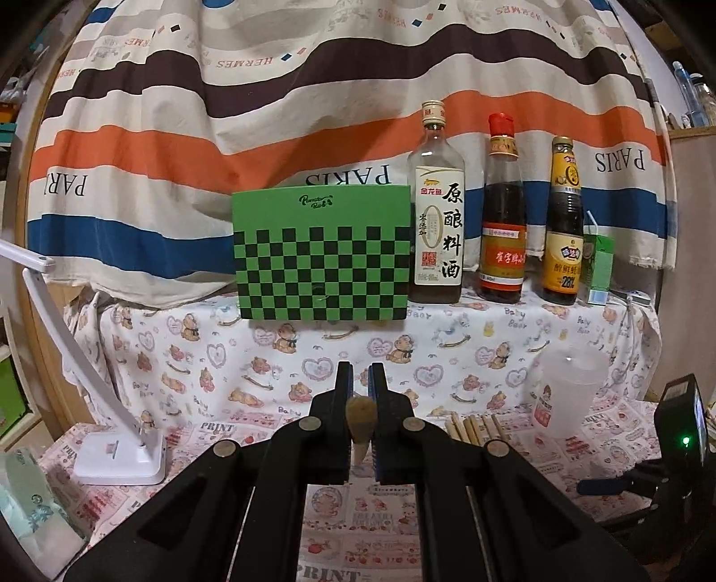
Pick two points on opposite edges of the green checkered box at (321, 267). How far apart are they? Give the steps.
Physical span: about 13.0 cm
Edge pixels: (321, 186), (321, 319)
Span in the image = 319 - 186 = 133 px
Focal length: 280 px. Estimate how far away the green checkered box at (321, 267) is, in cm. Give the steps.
Depth = focal length * physical span / span in the image = 280 * 13.0 / 133 = 27.4 cm
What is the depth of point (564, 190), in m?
0.275
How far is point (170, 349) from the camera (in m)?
0.308
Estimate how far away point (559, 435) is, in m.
0.243
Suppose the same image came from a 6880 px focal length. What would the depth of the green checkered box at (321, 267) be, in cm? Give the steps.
Depth = focal length * physical span / span in the image = 6880 * 13.0 / 133 = 672.5 cm
